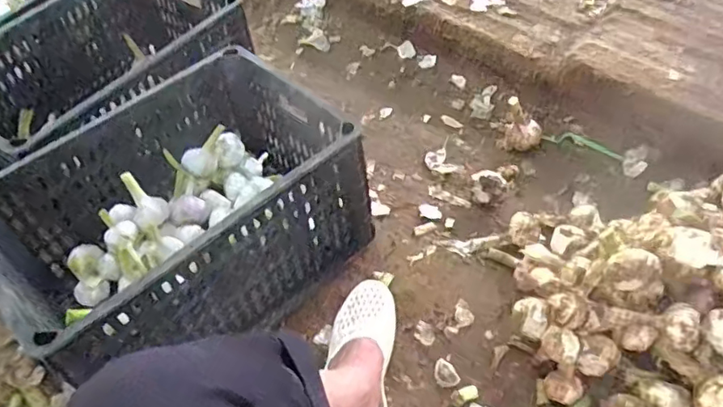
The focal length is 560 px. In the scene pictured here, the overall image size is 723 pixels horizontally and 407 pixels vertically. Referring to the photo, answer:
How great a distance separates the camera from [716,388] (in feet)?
2.067

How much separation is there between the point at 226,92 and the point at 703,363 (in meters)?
0.741

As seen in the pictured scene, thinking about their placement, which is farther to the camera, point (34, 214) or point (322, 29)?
point (322, 29)

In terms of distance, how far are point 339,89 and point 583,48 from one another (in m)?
0.436

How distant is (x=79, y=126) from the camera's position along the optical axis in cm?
75.2

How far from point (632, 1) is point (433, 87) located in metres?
0.381

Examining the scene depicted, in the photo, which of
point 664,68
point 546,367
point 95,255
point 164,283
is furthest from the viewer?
point 664,68

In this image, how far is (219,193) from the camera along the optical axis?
0.878m

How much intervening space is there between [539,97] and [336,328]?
1.757ft

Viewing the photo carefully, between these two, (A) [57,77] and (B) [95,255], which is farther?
(A) [57,77]

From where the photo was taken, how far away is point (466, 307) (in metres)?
0.785

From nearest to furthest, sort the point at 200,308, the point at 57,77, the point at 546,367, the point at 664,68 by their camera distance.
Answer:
1. the point at 200,308
2. the point at 546,367
3. the point at 664,68
4. the point at 57,77

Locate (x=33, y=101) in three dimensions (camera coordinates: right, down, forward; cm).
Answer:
(-58.7, -18.2, 98.5)

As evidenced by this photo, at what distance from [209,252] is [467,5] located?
707 mm

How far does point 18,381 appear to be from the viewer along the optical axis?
2.406ft

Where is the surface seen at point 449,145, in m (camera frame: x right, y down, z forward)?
(0.152, -0.101, 0.982)

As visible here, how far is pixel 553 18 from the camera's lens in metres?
1.013

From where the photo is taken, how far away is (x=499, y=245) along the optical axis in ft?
2.702

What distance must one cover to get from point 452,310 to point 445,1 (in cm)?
59.4

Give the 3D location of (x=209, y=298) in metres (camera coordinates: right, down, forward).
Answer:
(-0.183, 0.115, 0.671)

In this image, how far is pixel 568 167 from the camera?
0.932 m

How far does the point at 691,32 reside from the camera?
37.55 inches

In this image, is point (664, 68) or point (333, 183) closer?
point (333, 183)
